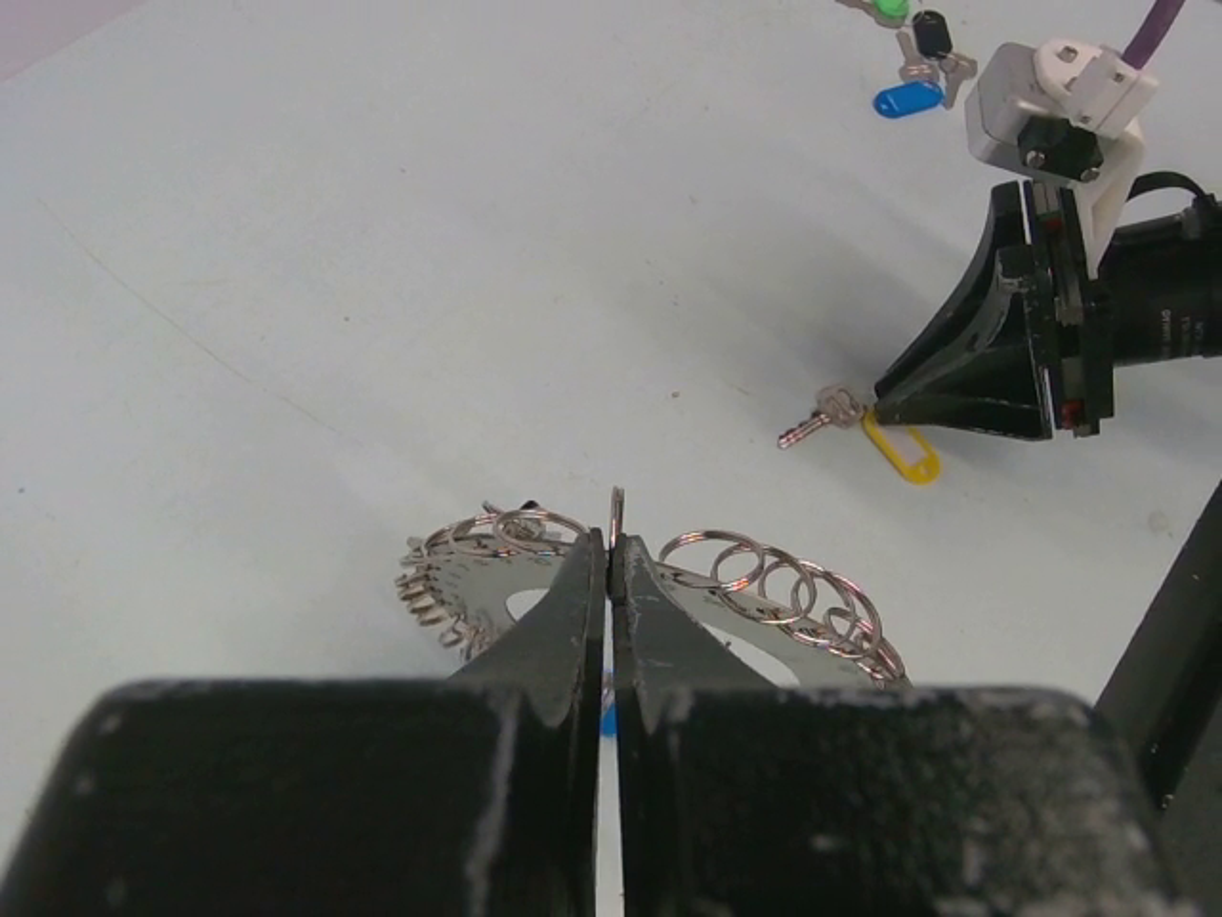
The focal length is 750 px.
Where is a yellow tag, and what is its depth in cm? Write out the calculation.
Pixel: (905, 447)
Edges: (869, 412), (935, 478)
Span in the image = sqrt((935 - 869)^2 + (478 - 412)^2) = 93 px
Physical span: about 4.8 cm
Depth = focal length * physical span / span in the image = 750 * 4.8 / 93 = 38.7 cm
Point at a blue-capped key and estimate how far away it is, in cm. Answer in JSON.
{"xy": [905, 100], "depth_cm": 48.7}
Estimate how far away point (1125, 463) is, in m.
0.391
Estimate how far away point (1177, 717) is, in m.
0.345
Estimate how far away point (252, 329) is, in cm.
39.9
